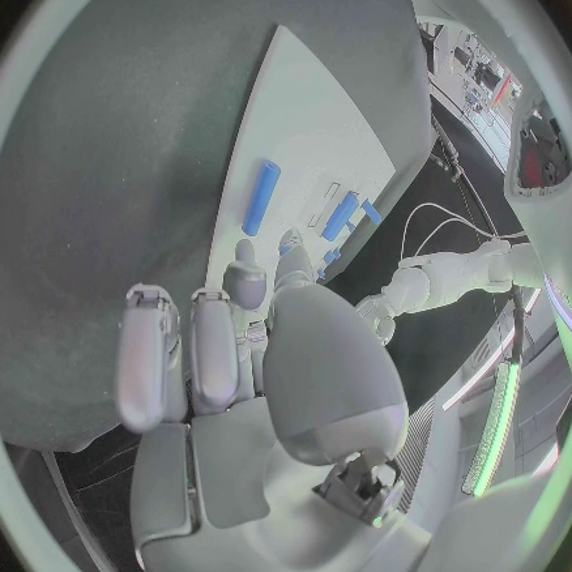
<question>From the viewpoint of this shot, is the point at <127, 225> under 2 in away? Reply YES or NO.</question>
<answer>NO.</answer>
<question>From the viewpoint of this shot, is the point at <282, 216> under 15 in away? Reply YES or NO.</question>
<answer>YES.</answer>
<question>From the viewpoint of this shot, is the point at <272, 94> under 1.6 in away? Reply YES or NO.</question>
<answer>NO.</answer>
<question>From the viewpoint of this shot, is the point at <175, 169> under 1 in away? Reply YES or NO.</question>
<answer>NO.</answer>
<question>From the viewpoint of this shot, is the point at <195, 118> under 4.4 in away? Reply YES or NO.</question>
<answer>YES.</answer>
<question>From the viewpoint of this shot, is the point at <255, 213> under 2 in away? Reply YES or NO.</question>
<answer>NO.</answer>
